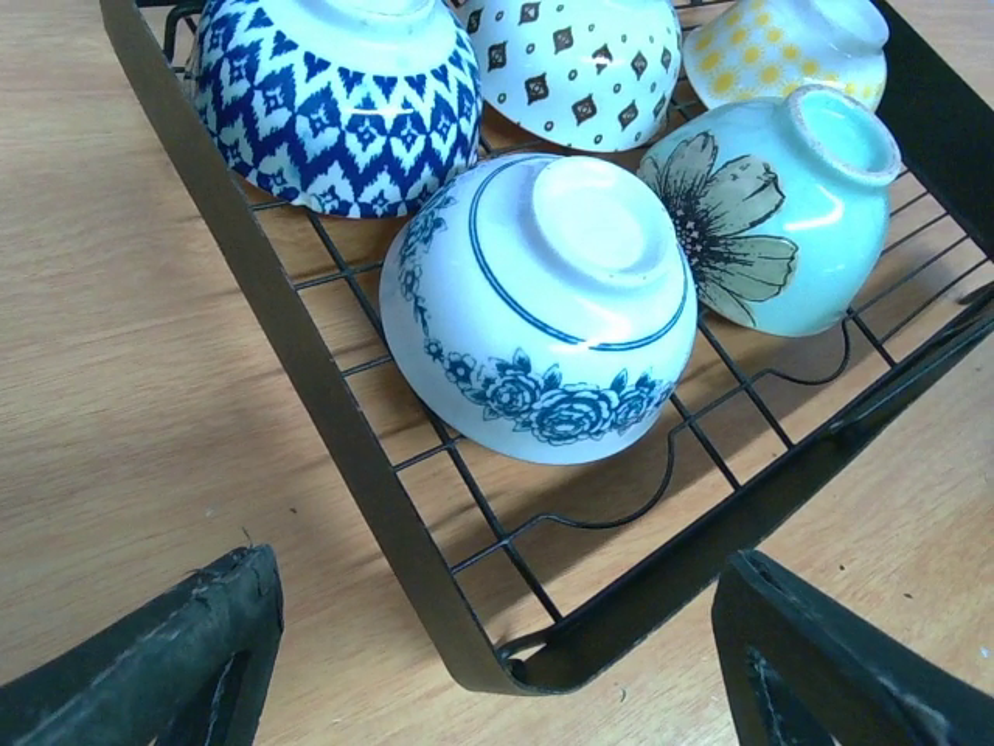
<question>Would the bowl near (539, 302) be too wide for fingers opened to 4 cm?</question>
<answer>Yes</answer>
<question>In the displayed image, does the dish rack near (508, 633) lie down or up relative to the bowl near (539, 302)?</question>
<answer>down</answer>
